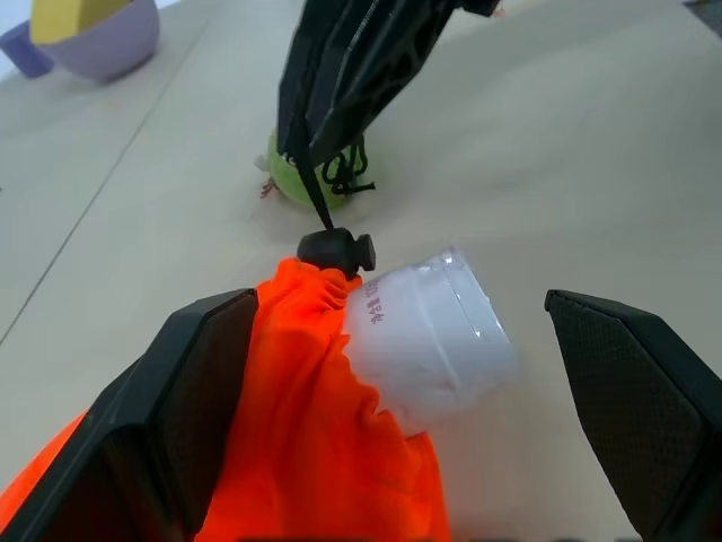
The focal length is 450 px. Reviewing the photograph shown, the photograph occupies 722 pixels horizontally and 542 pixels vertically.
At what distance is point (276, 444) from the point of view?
3.33 inches

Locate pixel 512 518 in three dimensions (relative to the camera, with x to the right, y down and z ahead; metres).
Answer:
(0.038, 0.062, 0.112)

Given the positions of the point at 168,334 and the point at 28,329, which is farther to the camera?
the point at 28,329

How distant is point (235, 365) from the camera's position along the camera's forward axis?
0.093 m

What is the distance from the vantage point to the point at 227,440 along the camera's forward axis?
8.5 cm

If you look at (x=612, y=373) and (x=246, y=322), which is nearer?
(x=612, y=373)

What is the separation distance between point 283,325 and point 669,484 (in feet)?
0.235

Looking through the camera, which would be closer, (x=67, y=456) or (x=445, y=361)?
(x=67, y=456)

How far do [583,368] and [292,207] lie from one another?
0.170m

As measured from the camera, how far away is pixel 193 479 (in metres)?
0.071

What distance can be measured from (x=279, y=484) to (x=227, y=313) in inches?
1.36

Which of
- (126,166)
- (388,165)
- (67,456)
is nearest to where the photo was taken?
(67,456)

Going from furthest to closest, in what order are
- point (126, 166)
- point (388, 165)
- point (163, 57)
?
point (163, 57) → point (126, 166) → point (388, 165)

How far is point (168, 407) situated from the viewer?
0.063 m

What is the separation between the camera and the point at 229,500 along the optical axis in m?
0.082

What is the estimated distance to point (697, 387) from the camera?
0.061 metres

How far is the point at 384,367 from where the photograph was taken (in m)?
0.094

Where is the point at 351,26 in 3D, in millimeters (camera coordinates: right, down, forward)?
(-2, -61, 108)

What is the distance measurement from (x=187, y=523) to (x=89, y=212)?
0.289 meters

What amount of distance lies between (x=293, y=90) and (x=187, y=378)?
7.7 centimetres

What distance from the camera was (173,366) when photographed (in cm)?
6.8

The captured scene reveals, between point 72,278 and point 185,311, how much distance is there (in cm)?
21.7

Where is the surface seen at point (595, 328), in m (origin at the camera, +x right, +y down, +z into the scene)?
(0.044, 0.010, 0.083)
